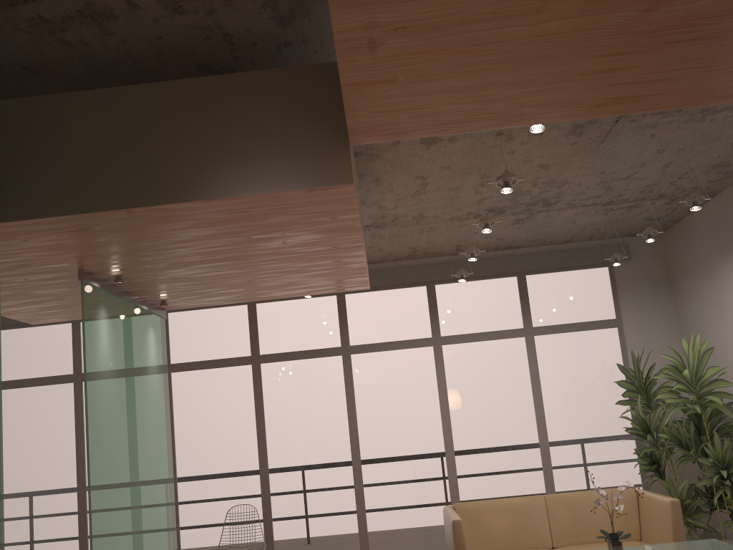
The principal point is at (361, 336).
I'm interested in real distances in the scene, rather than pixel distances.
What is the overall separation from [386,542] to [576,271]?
3647mm

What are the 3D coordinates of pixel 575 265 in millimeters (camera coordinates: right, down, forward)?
(2383, -791, 7034)

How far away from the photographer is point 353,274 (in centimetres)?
433

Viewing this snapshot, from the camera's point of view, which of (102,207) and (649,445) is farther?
(649,445)

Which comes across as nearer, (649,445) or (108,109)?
(108,109)

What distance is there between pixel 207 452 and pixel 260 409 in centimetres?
75

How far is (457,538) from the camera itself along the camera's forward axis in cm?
495

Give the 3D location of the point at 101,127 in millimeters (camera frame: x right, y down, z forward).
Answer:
(-1156, -926, 2805)

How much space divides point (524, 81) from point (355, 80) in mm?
638

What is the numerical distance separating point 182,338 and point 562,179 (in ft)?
14.4

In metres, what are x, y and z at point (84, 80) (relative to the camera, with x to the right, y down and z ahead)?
(-1.37, -1.26, 3.11)

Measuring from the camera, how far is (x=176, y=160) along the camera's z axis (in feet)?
9.08

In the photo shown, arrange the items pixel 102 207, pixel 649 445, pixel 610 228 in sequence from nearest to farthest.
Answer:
pixel 102 207 → pixel 649 445 → pixel 610 228

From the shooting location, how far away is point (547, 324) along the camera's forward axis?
7.00m

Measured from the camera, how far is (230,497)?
6.91 metres

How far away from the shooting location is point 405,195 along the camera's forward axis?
511 centimetres

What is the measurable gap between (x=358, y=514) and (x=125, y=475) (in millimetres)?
3428

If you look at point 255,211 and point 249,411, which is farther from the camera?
point 249,411

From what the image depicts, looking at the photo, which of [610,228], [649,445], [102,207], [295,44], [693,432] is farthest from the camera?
[610,228]

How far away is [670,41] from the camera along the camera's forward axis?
2.17 meters

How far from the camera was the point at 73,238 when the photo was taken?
10.0 ft

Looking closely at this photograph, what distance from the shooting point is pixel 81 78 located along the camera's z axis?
309 centimetres

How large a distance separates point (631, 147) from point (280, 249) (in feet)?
9.07
